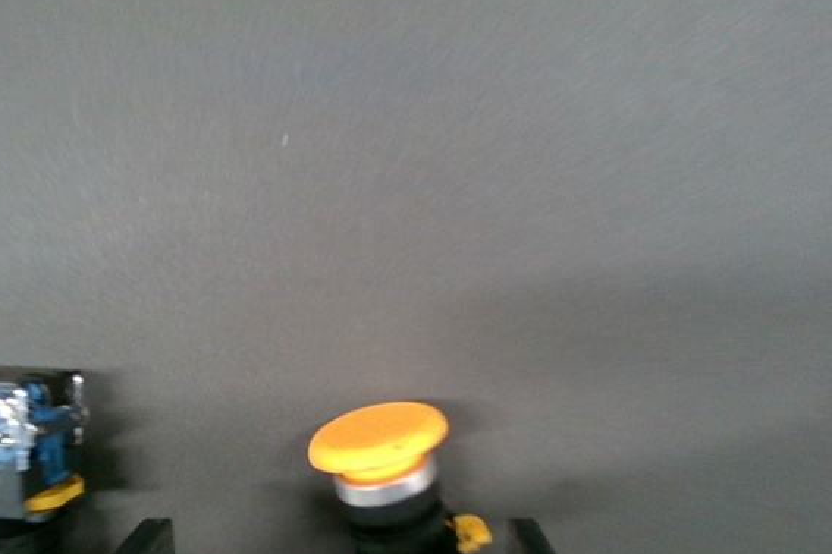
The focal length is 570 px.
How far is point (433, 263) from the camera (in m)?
0.168
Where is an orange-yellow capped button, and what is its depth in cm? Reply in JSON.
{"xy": [385, 443], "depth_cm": 15.3}
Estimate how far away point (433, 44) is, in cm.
15.9
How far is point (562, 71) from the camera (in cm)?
15.8
